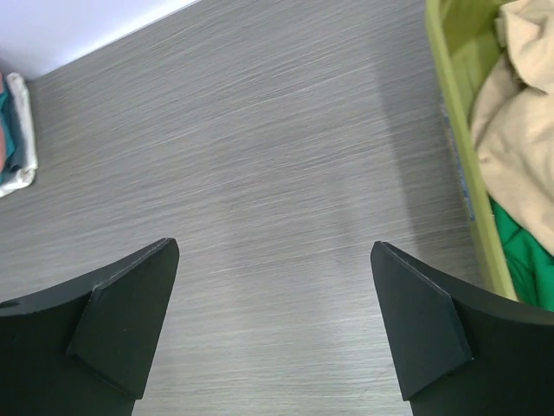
What's the lateral misalignment of the tan t-shirt located at (519, 113) relative to the jaws? Answer in a sentence. The side-to-side move that centers the gripper on the tan t-shirt located at (519, 113) is 0.219 meters right.
How far ahead, along the approach direction, is the tan t-shirt located at (519, 113) from the gripper fingers? Answer in a sentence. For the fingertips to be even with the tan t-shirt located at (519, 113), the arm must advance 0.178 meters.
How far ahead along the tool axis is the emerald green t-shirt located at (522, 253) from the TCP? Answer in a sentence. The forward distance from the fingertips along the approach axis to the emerald green t-shirt located at (522, 253) is 0.079 meters.
The gripper needs to line up with the emerald green t-shirt located at (522, 253); what side-to-side move does that take? Answer in a sentence. The left-right offset of the emerald green t-shirt located at (522, 253) with respect to the end effector is 0.220 meters right.
